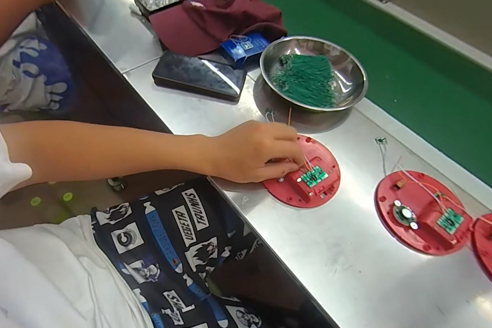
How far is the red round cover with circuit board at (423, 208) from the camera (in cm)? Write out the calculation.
Edge pixels: (378, 216), (471, 216)
Real size across the view ≈ 13.3 cm
Size in pixels = 471 − 378 = 93 px
Focal length ≈ 260 px
Depth = focal length × real size / size in pixels = 260 × 13.3 / 93 = 37.2 cm
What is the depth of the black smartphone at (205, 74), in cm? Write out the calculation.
Edge pixels: (155, 66), (243, 86)
Real size across the view ≈ 16.8 cm
Size in pixels = √((243 − 155)² + (86 − 66)²) = 90 px
Depth = focal length × real size / size in pixels = 260 × 16.8 / 90 = 48.5 cm
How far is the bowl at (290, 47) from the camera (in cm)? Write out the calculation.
Edge pixels: (260, 56), (366, 91)
Real size across the view ≈ 20.5 cm
Size in pixels = √((366 − 260)² + (91 − 56)²) = 112 px
Depth = focal length × real size / size in pixels = 260 × 20.5 / 112 = 47.6 cm
